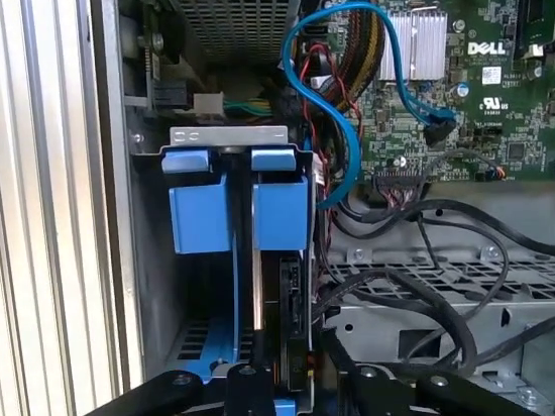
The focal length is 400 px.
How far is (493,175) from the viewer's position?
28.4 centimetres

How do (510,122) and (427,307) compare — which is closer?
(427,307)

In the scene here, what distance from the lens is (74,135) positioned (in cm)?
29.7

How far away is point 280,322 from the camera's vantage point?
165 mm

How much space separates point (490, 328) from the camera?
227 mm

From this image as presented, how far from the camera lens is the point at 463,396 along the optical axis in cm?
9.3

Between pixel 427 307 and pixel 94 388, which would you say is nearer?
pixel 427 307

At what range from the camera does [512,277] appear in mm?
269

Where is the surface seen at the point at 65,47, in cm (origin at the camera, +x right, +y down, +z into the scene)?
(-15.5, -11.7, 28.8)

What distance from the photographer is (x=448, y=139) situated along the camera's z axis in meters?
0.292

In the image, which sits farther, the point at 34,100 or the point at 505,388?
the point at 34,100

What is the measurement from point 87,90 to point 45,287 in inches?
6.19

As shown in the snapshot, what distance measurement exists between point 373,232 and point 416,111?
92 mm

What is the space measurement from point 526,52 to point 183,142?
0.824 feet

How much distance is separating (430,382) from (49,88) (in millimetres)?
311

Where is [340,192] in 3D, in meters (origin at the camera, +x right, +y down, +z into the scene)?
(0.031, -0.008, 0.198)

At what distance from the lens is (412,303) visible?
0.216 meters

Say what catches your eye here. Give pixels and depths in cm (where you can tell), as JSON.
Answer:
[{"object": "disk", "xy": [294, 300], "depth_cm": 16.5}, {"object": "blue cable", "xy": [352, 149]}]
